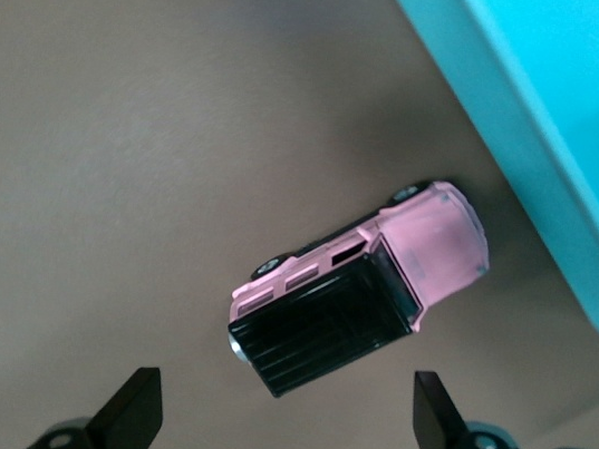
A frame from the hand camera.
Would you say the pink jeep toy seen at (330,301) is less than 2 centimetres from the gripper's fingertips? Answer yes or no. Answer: no
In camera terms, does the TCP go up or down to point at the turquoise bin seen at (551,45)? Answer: up
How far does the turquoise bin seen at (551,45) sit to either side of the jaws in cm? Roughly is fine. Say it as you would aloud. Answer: twelve centimetres right
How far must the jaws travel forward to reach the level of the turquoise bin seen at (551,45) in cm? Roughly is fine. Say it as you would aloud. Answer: five centimetres
